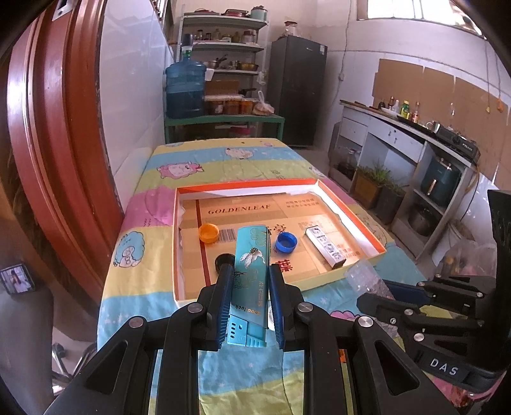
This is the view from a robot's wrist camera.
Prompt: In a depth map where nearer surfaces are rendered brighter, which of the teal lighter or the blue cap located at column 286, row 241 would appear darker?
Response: the blue cap

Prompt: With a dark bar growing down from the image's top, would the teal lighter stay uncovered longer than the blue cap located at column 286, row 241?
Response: yes

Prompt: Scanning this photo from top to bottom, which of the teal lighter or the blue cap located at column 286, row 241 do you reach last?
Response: the teal lighter

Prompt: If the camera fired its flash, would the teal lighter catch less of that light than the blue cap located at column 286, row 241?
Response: no

